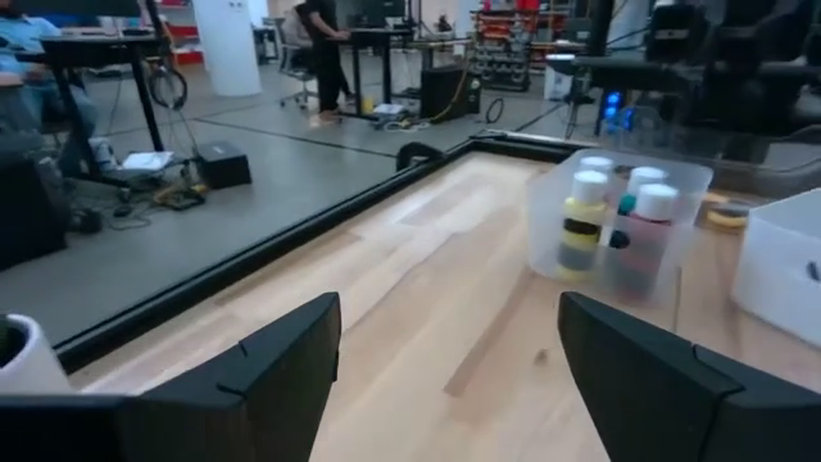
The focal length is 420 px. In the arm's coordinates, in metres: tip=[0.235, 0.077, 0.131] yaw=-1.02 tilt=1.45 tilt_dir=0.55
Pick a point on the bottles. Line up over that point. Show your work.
Bottles: pixel (644, 241)
Where the gripper would land: below the picture
Error right in the picture ~ 0.173 m
Error up in the picture ~ 0.206 m
Picture right, in the arm's axes = (cos(yaw), sin(yaw)) = (cos(-1.02), sin(-1.02)) = (0.523, -0.852)
Picture up, in the arm's axes = (-sin(yaw), cos(yaw)) = (0.852, 0.523)
Move = error right * picture right + error up * picture up = 0.173 * (0.523, -0.852) + 0.206 * (0.852, 0.523) = (0.266, -0.040) m
New position = tip + move = (0.235, 0.077) + (0.266, -0.040) = (0.501, 0.037) m
Length of the move = sqrt(0.266**2 + (-0.040)**2) = 0.269 m
Lined up before the move (within 0.02 m)? 0.269 >= 0.02, so no
